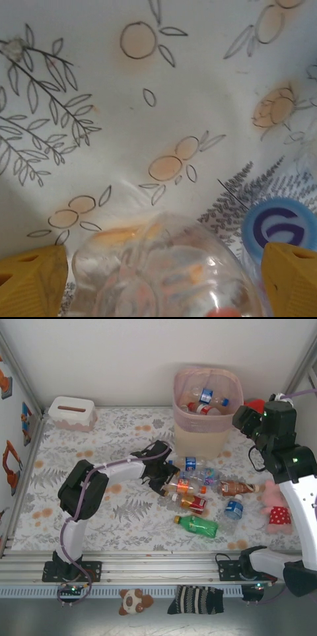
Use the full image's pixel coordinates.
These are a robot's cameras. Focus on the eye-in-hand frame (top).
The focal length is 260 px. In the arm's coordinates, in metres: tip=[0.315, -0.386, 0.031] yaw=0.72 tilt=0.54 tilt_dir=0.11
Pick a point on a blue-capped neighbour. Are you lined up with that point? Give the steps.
Blue-capped neighbour: pixel (278, 228)
Spot straight below the gripper: (146, 223)
Gap right in the picture ≈ 0.049 m
Gap up in the picture ≈ -0.007 m
Picture right, in the arm's axes = (cos(yaw), sin(yaw)) = (cos(0.72), sin(0.72)) = (0.752, 0.659)
Picture up, in the arm's axes = (-sin(yaw), cos(yaw)) = (-0.659, 0.752)
Move = gap right * picture right + gap up * picture up = 0.049 * (0.752, 0.659) + (-0.007) * (-0.659, 0.752) = (0.041, 0.027) m
Target = tip + move = (0.315, -0.386) + (0.041, 0.027) = (0.356, -0.359) m
Distance to move = sqrt(0.041^2 + 0.027^2) = 0.049 m
Lined up (within 0.02 m)? 0.049 >= 0.02, so no
